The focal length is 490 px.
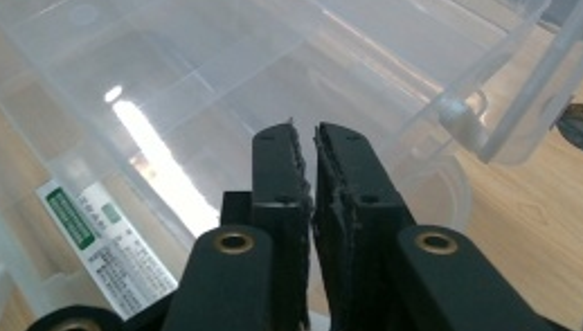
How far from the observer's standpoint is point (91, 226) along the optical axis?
0.719 feet

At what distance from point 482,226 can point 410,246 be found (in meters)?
0.29

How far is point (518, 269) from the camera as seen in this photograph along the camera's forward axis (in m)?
0.32

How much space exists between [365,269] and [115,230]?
16.6 cm

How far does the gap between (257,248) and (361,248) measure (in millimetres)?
18

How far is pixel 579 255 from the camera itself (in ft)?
1.08

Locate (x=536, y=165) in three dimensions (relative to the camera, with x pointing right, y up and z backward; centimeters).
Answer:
(17.8, 0.1, -36.5)

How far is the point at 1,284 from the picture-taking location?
0.22 metres

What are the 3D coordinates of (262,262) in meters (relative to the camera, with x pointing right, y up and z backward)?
(-0.004, -0.013, -0.068)

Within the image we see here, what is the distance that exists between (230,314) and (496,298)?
0.03 metres

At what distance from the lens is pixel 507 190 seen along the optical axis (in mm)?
354

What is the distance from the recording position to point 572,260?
0.33 m

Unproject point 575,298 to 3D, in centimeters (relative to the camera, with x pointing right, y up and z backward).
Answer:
(17.3, -8.1, -31.4)

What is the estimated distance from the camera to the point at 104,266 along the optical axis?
0.690 ft

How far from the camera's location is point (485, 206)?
13.60 inches

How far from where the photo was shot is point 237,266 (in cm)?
6.7
